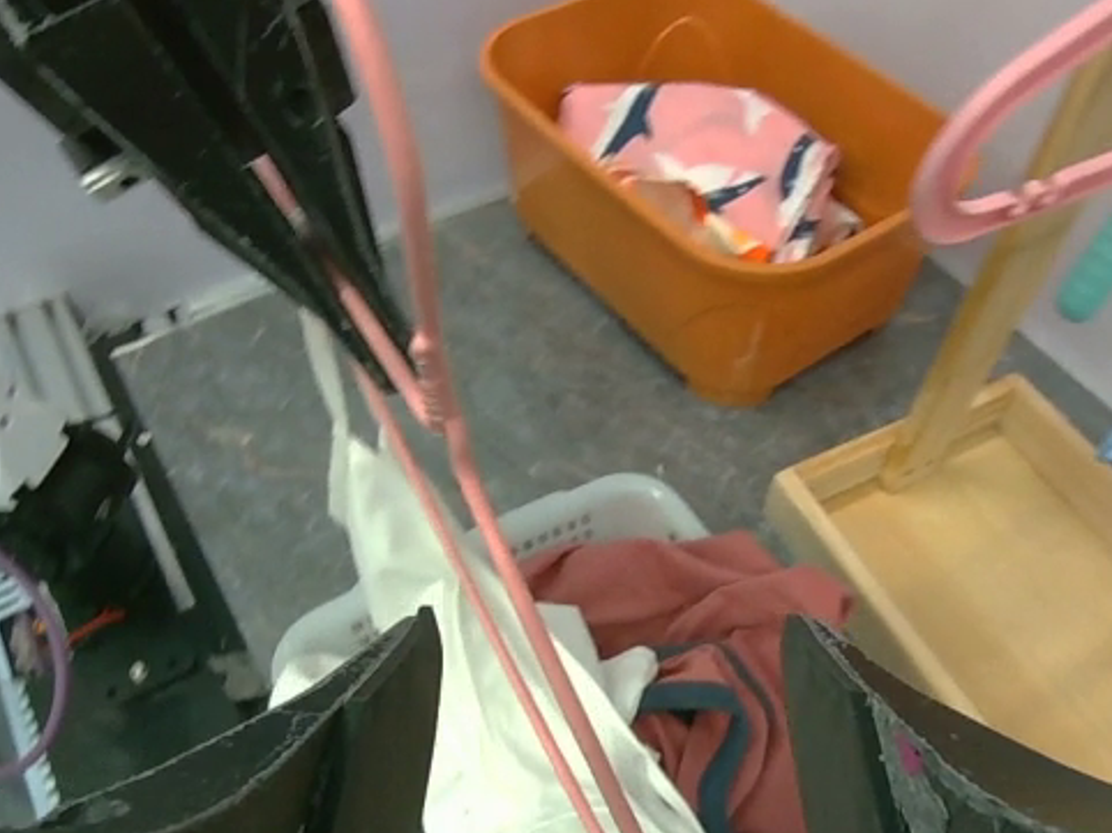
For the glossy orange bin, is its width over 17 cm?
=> yes
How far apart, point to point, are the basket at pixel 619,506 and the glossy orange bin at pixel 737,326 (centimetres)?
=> 17.8 cm
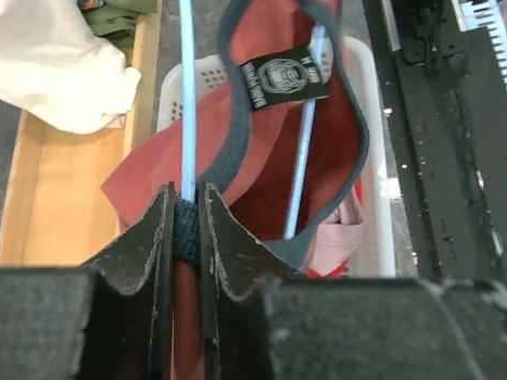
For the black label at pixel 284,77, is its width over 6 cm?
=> no
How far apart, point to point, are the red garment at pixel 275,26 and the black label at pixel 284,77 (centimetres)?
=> 3.2 cm
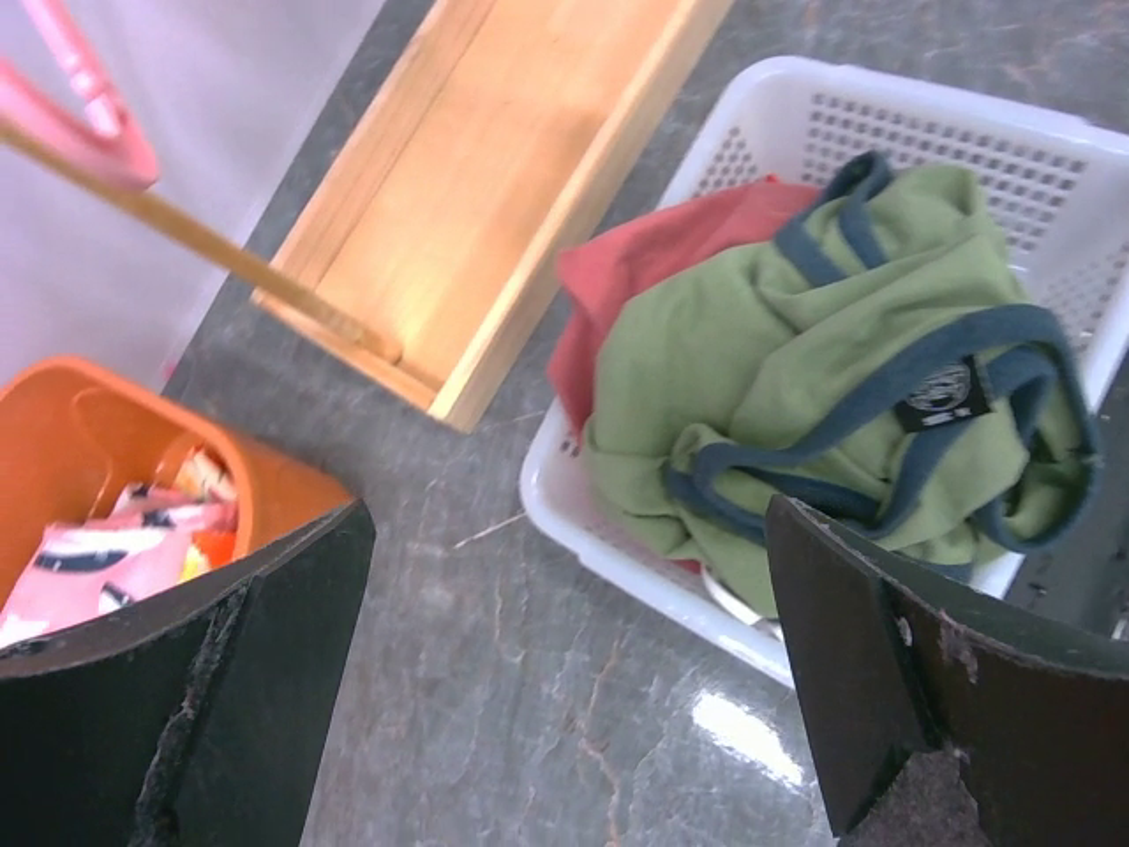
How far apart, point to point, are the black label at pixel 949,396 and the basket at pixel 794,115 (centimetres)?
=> 26.7 cm
